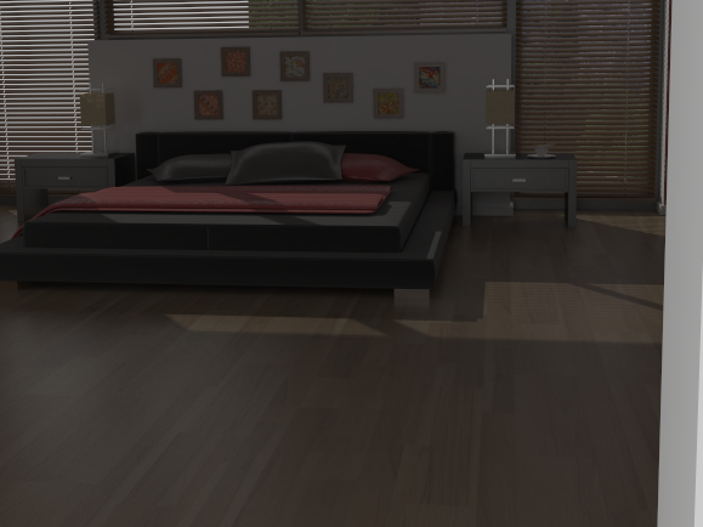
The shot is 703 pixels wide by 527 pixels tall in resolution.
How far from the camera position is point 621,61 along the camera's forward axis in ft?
23.5

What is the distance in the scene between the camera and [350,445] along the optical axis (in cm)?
315

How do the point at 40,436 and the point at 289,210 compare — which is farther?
the point at 289,210

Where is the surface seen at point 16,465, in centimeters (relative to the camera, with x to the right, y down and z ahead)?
(-93, 56, 301)

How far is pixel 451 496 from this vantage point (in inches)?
110

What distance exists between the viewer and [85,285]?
524 cm

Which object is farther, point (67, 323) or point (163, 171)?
point (163, 171)

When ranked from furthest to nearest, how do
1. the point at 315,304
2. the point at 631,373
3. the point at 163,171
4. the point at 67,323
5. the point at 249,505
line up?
the point at 163,171
the point at 315,304
the point at 67,323
the point at 631,373
the point at 249,505

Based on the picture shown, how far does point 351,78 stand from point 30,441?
14.5 feet

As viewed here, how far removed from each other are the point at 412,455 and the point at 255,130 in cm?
457

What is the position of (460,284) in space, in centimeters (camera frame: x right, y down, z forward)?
(52, 10, 517)

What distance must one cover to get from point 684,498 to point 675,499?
5 centimetres

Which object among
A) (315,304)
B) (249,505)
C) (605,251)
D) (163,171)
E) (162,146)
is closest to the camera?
(249,505)

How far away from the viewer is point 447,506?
8.95ft

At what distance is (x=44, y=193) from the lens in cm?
750

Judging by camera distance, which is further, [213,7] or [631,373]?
[213,7]

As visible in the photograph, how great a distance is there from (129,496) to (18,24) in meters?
5.69

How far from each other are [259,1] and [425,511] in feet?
17.8

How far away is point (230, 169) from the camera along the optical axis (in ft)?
21.9

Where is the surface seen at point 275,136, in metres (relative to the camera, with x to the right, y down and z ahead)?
(-0.51, -0.84, 7.11)

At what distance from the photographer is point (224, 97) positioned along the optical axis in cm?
730

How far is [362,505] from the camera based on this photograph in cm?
274

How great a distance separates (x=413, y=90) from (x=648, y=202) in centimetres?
179
